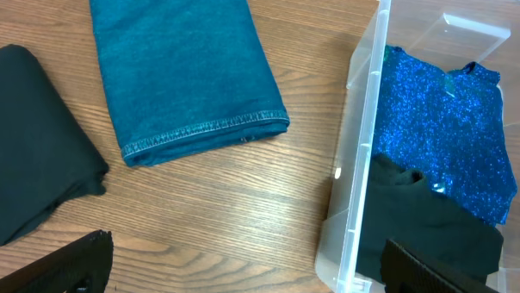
Input: Is the container @ x=454, y=29's pixel x-coordinate greater than half the image width?
Output: yes
Input: Which border of the frame, right or left, lies nearest the container @ x=454, y=29?
Output: right
